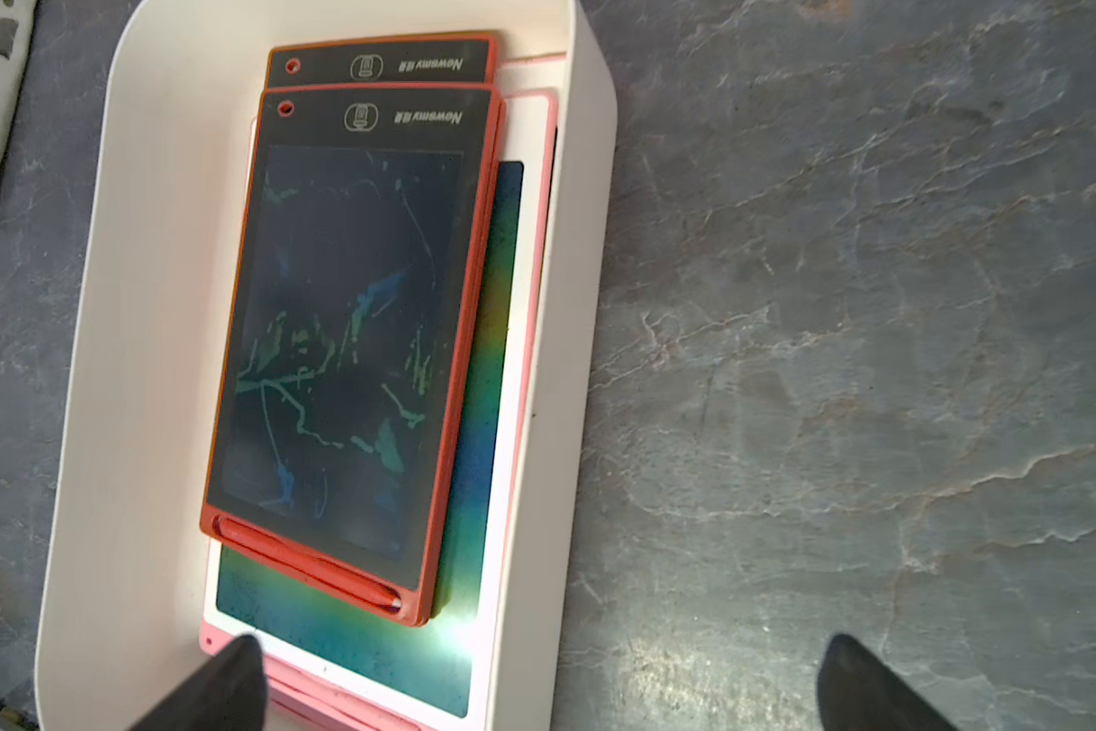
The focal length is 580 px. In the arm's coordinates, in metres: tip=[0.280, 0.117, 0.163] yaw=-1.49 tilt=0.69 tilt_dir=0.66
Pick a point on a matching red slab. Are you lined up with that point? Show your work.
Matching red slab: pixel (378, 62)
Going straight down, the gripper lands at: (697, 515)
Error right in the image ≈ -0.146 m
Error up in the image ≈ 0.198 m
Image right, in the arm's axes = (cos(yaw), sin(yaw)) = (cos(-1.49), sin(-1.49)) = (0.081, -0.997)
Image up, in the arm's axes = (-sin(yaw), cos(yaw)) = (0.997, 0.081)
Move = error right * image right + error up * image up = -0.146 * (0.081, -0.997) + 0.198 * (0.997, 0.081) = (0.186, 0.162) m
New position = tip + move = (0.280, 0.117) + (0.186, 0.162) = (0.466, 0.279) m
Distance to move = sqrt(0.186^2 + 0.162^2) = 0.247 m
Lined up (within 0.02 m)? 0.247 >= 0.02, so no
